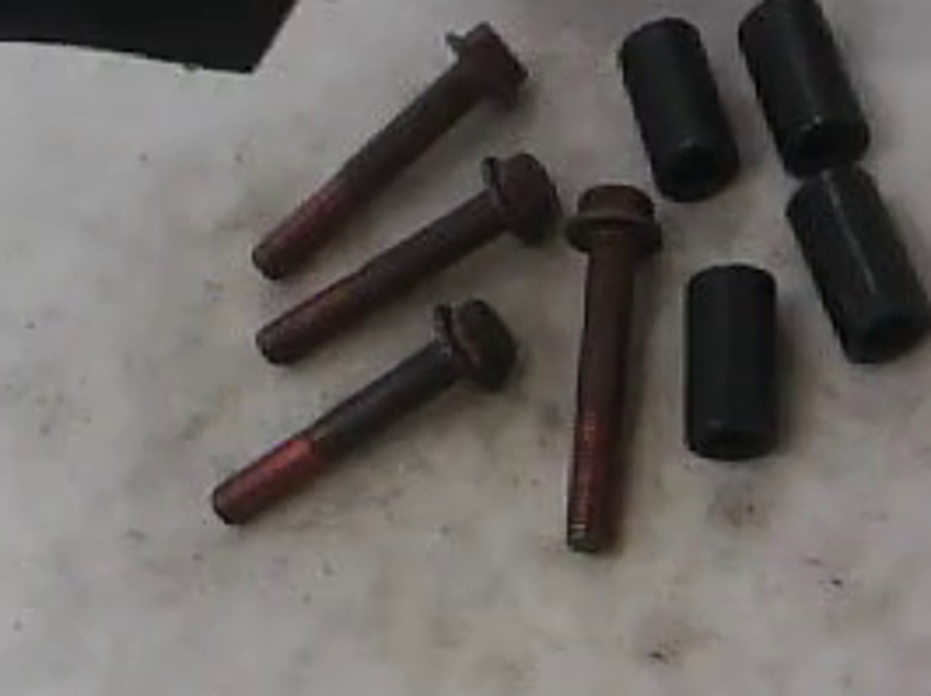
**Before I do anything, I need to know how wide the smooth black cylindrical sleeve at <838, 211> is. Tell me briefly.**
Somewhere near 0.017 m.

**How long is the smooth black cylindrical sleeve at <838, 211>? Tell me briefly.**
Approximately 0.037 m.

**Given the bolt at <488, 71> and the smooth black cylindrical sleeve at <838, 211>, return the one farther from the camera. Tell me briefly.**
The bolt is the farther one.

